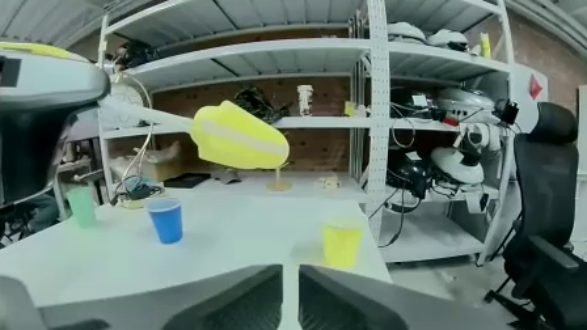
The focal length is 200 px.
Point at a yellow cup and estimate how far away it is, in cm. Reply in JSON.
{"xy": [341, 233], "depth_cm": 27.1}
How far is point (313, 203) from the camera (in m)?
0.56
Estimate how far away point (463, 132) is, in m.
0.93
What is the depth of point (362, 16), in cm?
132.4
